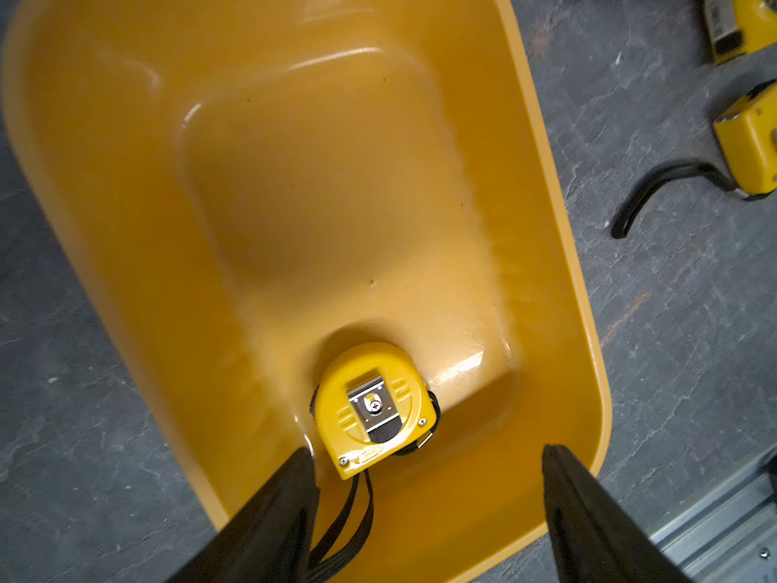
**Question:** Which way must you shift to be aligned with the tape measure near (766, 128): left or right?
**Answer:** Right

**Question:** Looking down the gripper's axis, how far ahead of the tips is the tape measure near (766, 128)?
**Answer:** 16.5 centimetres

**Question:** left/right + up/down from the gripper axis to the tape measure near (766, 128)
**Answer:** Right: 21.8 centimetres; up: 7.6 centimetres

